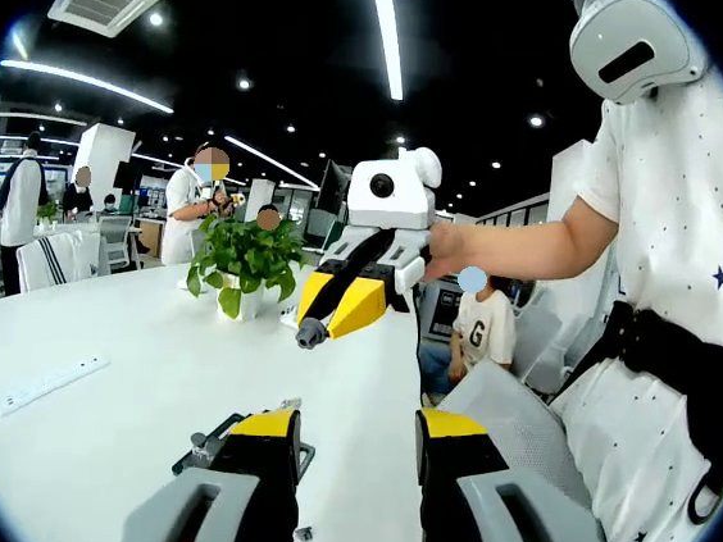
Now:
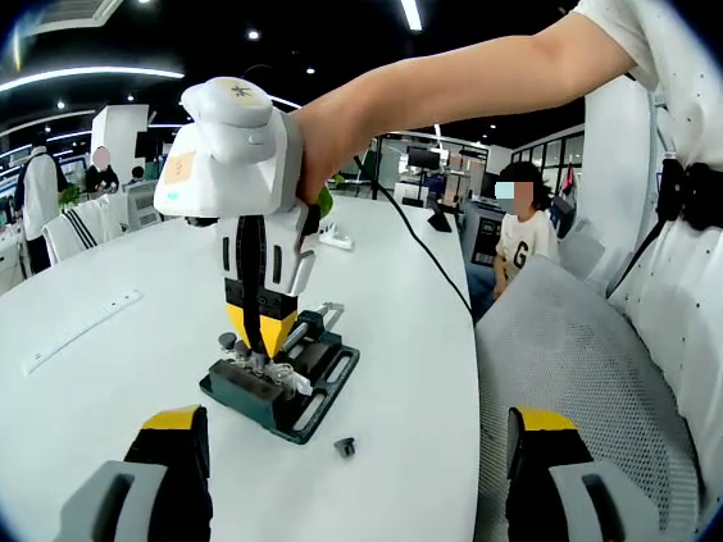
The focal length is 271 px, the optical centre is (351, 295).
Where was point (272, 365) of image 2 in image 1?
hidden
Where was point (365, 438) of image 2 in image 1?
[321, 529]
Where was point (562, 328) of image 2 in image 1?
[502, 434]
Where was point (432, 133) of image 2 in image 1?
hidden
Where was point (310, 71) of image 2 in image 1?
[291, 129]
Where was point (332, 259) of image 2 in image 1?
[292, 345]
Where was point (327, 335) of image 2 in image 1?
hidden
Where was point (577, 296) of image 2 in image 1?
[519, 405]
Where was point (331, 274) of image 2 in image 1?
[290, 363]
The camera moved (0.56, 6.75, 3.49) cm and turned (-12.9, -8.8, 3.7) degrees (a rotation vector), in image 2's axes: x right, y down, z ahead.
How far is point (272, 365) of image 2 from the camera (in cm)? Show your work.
Same point in image 1: hidden, so can't triangulate
Depth by eye ≈ 23.5 cm
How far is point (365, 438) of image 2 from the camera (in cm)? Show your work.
Same point in image 1: (321, 529)
Lens distortion: too large to triangulate
Depth by eye ≈ 23.0 cm
